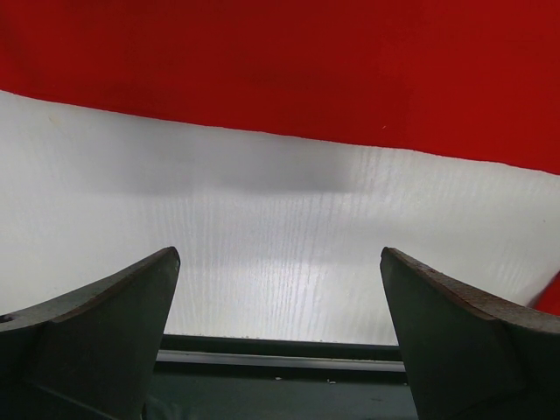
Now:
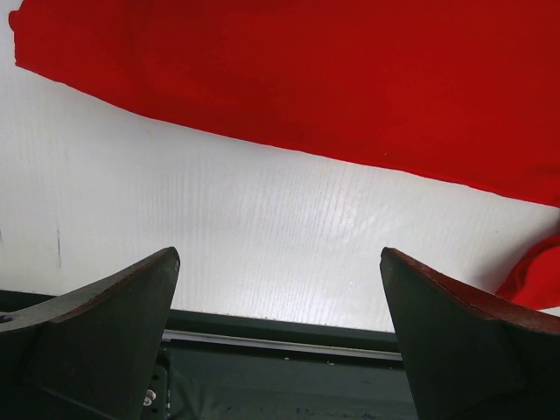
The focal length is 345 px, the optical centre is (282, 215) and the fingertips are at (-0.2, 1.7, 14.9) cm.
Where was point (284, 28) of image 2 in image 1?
out of view
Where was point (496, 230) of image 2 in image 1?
[544, 219]
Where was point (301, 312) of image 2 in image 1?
[289, 329]
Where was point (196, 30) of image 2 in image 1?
out of view
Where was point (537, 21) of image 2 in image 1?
out of view
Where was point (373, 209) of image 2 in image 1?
[372, 202]
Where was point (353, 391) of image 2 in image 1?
[359, 408]
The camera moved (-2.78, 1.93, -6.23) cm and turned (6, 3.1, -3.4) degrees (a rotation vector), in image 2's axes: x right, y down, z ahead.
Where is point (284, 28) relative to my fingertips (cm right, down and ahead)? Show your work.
Same point in image 1: out of view, so can't triangulate
Estimated depth: about 19.8 cm
Right of the camera: about 0.2 cm
Down from the camera: about -10.9 cm
From the fingertips = (right, down, depth) - fingertips = (0.2, -10.9, 19.8) - (-0.2, 1.7, 14.9) = (0.4, -12.6, 4.9) cm
Between the fingers? no
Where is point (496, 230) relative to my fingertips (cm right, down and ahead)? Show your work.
Same point in image 1: (544, 219)
Lens distortion: small
Corrected for the turn = (544, 219) rotated by (-6, -3.1, 3.4) degrees = (516, 269)
Disparity in y = 269 - 230 = 39 px
Pixels from centre = 269 - 215 = 54 px
Depth = (focal length * move down - pixels from centre * move ahead) / disparity = (345 * 1.93 - 54 * (-6.23)) / 39 = (665.85 - (-336.42)) / 39 = 1002.27 / 39 = 25.7 cm
Right of the camera: about 16.2 cm
Down from the camera: about 1.1 cm
From the fingertips = (right, down, depth) - fingertips = (16.2, 1.1, 25.7) - (-0.2, 1.7, 14.9) = (16.4, -0.6, 10.8) cm
Between the fingers? no
